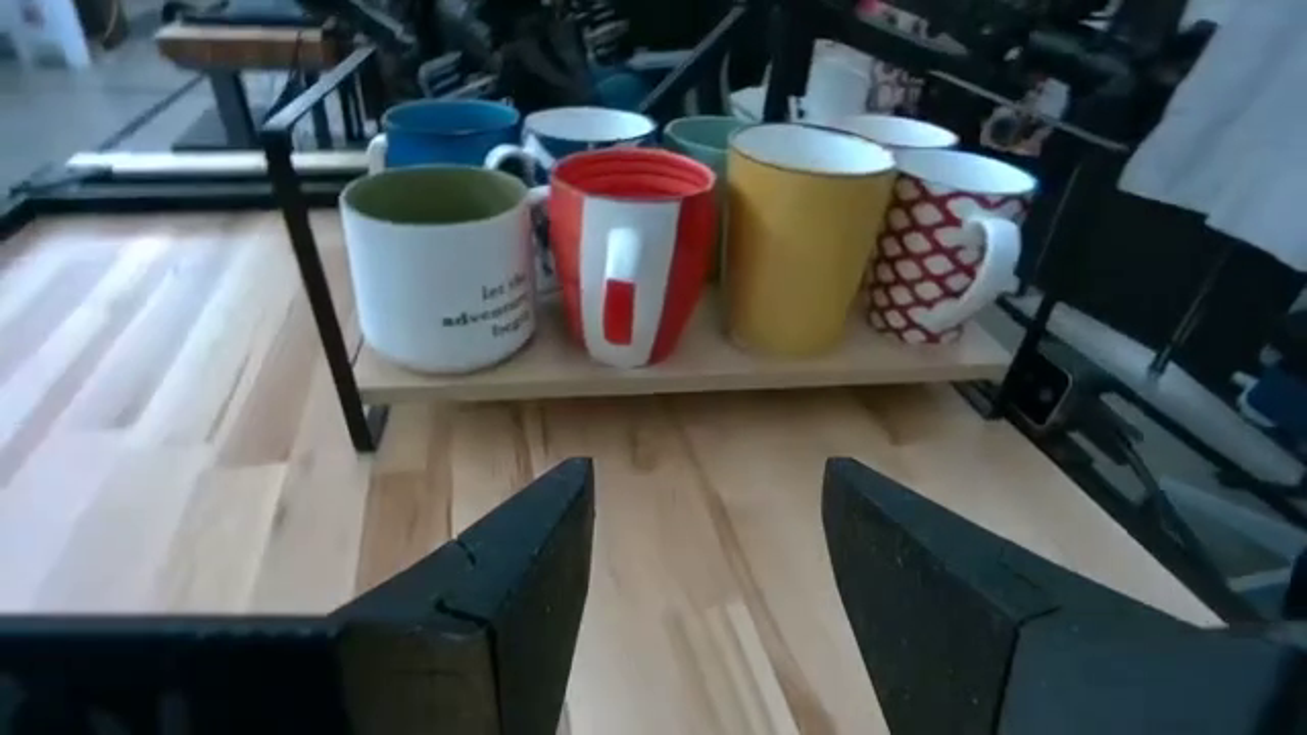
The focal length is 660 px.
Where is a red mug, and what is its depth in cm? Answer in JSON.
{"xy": [634, 205], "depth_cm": 31.7}
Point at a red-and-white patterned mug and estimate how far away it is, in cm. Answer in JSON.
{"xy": [942, 268], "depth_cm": 38.5}
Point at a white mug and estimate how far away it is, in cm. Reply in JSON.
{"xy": [419, 254], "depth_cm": 32.5}
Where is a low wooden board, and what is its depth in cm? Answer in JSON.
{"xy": [552, 370], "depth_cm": 38.1}
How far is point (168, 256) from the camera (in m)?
0.558
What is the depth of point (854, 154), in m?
0.378
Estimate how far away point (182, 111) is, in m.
3.740
